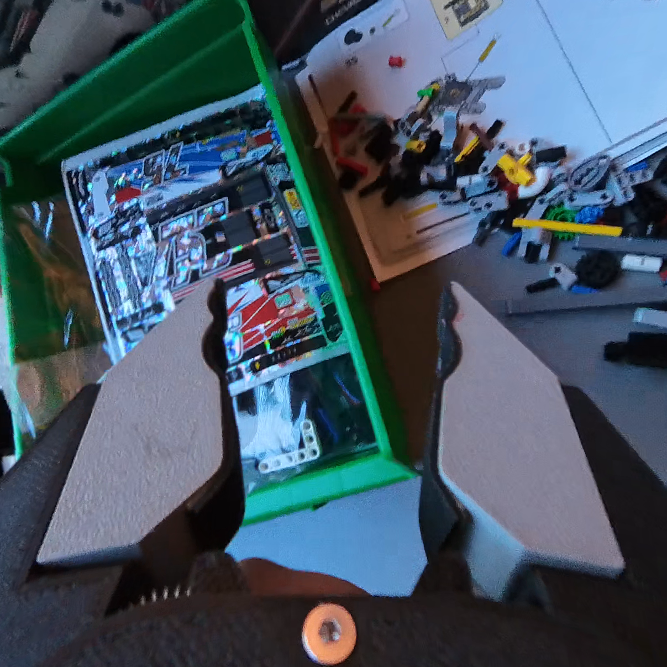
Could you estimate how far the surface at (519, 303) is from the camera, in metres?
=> Maybe 0.258m.
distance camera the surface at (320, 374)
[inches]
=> I'd say 10.6in.
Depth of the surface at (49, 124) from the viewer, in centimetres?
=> Close to 30.5cm.
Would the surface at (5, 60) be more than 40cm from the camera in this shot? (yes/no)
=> no
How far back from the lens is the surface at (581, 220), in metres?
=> It's roughly 0.246m from the lens.
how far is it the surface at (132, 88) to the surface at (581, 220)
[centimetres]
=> The distance is about 29.6cm.
